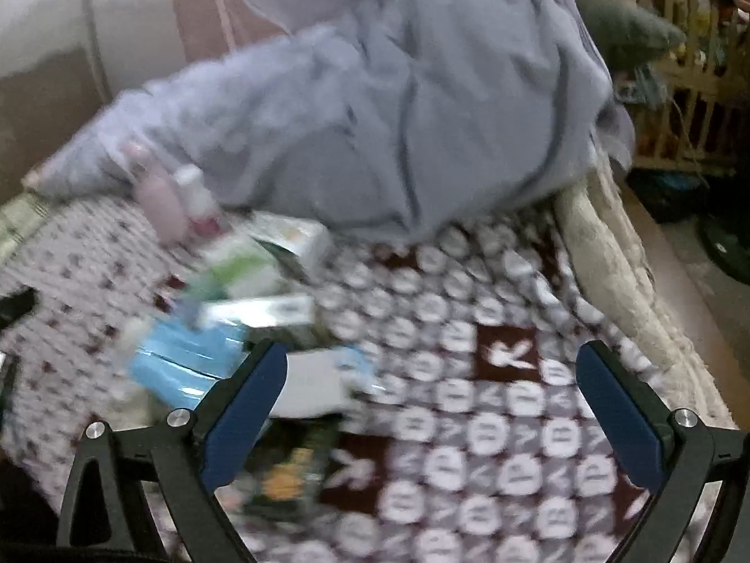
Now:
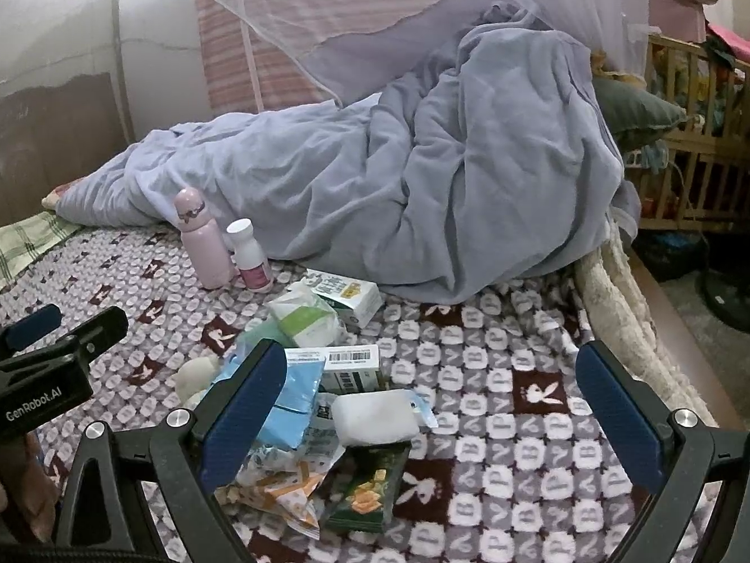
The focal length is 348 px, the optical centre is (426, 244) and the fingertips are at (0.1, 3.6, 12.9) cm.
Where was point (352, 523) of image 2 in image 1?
[266, 510]
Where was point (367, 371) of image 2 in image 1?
[296, 326]
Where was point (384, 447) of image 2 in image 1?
[315, 419]
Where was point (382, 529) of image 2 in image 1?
[306, 519]
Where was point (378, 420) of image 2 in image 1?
[310, 388]
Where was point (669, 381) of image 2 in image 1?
[669, 349]
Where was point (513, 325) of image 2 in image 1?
[479, 268]
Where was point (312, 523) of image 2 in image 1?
[234, 506]
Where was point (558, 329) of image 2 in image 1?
[532, 274]
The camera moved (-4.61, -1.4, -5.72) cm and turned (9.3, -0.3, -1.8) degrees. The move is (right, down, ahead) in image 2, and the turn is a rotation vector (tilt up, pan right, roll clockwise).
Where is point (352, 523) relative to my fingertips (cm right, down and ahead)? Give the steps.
Same point in image 1: (266, 510)
Lens distortion: too large to triangulate
Estimated depth ≈ 17.4 cm
Right of the camera ≈ -4.9 cm
Down from the camera ≈ 18.7 cm
Offset = (right, down, depth) - fingertips = (-4.9, 18.7, 17.4) - (0.1, 3.6, 12.9) = (-5.0, 15.1, 4.5) cm
Would the fingertips close on that exact spot? no
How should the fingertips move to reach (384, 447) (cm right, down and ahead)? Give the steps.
Same point in image 1: (315, 419)
Lens distortion: too large to triangulate
Estimated depth ≈ 24.1 cm
Right of the camera ≈ -3.3 cm
Down from the camera ≈ 16.0 cm
Offset = (right, down, depth) - fingertips = (-3.3, 16.0, 24.1) - (0.1, 3.6, 12.9) = (-3.4, 12.4, 11.2) cm
Would the fingertips close on that exact spot? no
